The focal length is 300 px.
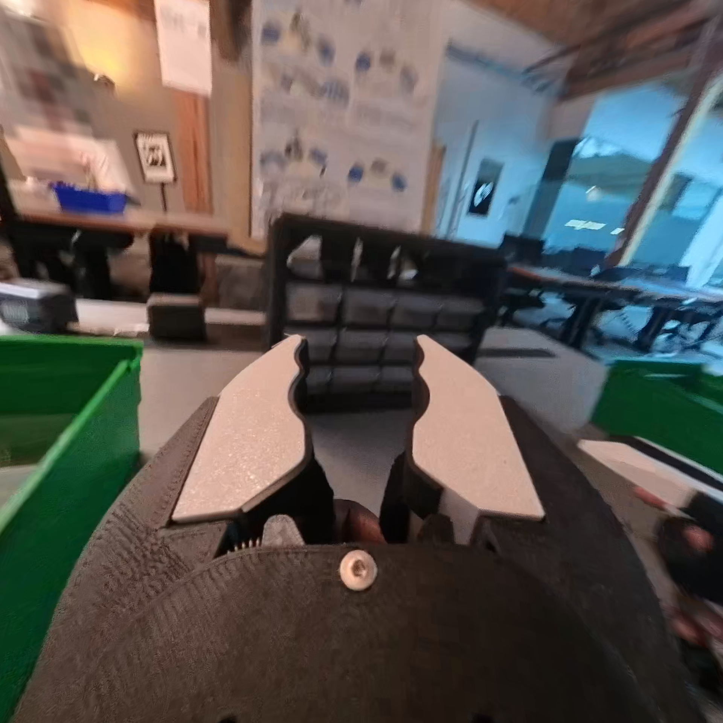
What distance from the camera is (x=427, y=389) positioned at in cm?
9.5

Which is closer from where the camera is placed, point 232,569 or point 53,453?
point 232,569

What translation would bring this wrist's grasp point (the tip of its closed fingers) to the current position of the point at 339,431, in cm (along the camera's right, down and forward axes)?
(-2.4, 8.8, 19.7)

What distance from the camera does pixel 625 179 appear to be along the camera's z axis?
4618mm

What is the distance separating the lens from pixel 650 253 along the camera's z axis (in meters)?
4.513

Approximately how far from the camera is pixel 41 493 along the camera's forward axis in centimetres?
13.0

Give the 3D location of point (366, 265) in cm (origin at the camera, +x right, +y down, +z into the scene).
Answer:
(0.5, -9.6, 30.5)

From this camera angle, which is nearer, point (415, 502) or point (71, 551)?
point (415, 502)

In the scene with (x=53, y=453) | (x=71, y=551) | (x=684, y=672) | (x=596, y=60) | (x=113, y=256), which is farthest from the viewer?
(x=596, y=60)

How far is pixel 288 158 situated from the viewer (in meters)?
0.446

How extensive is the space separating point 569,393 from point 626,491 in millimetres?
240

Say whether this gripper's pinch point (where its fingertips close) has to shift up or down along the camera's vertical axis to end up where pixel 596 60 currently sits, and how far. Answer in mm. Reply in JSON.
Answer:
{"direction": "up", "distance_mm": 4011}

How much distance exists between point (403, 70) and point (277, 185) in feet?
0.869

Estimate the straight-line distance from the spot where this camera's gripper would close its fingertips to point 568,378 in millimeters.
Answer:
615

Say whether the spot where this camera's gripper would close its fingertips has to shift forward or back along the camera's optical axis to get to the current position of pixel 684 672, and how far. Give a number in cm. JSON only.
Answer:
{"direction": "forward", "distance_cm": 4.5}

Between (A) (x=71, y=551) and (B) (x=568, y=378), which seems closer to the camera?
(A) (x=71, y=551)

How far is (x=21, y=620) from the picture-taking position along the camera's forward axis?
131 millimetres

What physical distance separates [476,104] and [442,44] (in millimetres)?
5103

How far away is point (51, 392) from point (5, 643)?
0.174 meters

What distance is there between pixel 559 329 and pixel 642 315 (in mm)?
955

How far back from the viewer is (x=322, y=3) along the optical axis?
1.379 feet

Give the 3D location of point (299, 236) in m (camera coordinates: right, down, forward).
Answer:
(-0.055, -0.111, 0.268)

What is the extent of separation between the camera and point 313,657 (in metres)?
0.041

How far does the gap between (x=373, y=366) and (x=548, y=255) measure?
4.738 m

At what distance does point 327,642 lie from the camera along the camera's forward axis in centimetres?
4.2

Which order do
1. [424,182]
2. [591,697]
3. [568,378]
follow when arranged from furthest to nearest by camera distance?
[568,378] → [424,182] → [591,697]

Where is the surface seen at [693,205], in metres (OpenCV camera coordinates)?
(5.086, -2.389, 4.653)
